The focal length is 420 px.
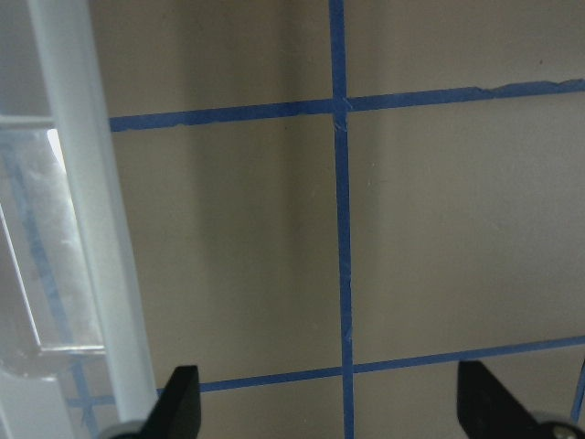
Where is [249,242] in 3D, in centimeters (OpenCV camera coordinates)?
(-3.9, 2.1, 33.8)

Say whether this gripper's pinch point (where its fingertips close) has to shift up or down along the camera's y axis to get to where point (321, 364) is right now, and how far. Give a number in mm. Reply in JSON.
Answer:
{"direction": "down", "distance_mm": 76}

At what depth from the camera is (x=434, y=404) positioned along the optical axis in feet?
1.373

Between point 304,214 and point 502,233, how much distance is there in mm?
169

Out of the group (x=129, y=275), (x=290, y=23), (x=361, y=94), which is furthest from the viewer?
(x=361, y=94)

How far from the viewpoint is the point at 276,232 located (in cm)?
33.7

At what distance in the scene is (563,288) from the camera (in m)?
0.382

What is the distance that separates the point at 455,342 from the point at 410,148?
0.633 ft

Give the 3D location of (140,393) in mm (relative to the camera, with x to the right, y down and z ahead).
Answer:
(-54, 61, 145)

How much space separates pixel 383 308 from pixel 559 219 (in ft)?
0.547

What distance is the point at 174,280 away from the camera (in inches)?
13.55

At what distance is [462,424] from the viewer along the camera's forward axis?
5.64 inches

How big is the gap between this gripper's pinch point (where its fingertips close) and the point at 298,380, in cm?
25.1

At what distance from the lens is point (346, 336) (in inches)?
14.93

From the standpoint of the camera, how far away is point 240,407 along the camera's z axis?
398mm

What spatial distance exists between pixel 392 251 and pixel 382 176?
0.217 ft

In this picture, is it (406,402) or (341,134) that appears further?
(406,402)

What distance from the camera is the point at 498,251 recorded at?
0.362 metres

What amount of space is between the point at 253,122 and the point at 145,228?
0.384ft

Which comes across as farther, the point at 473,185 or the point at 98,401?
the point at 98,401

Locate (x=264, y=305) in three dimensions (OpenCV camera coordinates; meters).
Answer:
(-0.028, 0.075, 0.360)

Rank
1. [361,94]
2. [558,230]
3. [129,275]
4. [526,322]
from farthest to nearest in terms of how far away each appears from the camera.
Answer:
[526,322] > [558,230] > [361,94] > [129,275]

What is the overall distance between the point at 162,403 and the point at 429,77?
0.901 ft

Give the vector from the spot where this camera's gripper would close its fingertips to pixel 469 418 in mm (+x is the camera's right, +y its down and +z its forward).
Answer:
(45, 6, -23)

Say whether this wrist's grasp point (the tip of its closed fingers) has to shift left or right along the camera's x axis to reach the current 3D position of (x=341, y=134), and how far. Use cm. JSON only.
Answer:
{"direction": "right", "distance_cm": 2.1}

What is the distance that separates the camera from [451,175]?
33.3cm

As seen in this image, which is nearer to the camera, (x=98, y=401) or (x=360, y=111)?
(x=360, y=111)
